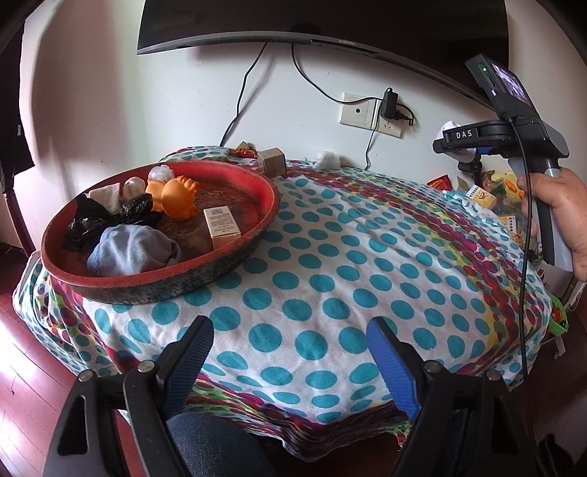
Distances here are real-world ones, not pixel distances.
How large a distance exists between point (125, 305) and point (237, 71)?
0.569 metres

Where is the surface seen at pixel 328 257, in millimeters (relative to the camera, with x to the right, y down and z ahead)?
(38, 21, 256)

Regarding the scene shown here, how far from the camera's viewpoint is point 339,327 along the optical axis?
0.178 meters

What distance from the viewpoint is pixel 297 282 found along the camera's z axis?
0.217 meters

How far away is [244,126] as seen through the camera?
551 millimetres

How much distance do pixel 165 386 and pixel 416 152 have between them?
2.334 ft

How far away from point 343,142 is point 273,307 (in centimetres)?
51.5

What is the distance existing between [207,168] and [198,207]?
11.1 centimetres

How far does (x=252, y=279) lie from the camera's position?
0.694ft

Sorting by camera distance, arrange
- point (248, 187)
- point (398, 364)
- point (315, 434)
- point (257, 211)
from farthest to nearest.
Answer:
1. point (248, 187)
2. point (257, 211)
3. point (315, 434)
4. point (398, 364)

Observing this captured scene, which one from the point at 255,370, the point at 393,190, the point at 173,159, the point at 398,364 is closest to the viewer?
the point at 398,364

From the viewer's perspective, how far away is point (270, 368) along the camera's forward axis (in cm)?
15.3

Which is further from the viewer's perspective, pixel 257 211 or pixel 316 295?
pixel 257 211

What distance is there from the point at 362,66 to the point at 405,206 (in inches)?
14.77

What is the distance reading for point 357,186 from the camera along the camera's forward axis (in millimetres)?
476

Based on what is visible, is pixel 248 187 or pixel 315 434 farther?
pixel 248 187

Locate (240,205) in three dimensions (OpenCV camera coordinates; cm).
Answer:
(-7.7, -4.8, 33.5)

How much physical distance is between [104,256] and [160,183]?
0.137 meters

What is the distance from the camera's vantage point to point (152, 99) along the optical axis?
485mm

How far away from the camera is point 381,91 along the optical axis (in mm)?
487

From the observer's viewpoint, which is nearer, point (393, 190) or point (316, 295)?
point (316, 295)

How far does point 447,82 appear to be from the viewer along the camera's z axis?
0.377 metres

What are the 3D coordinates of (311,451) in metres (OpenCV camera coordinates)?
(0.034, 0.356, 0.271)
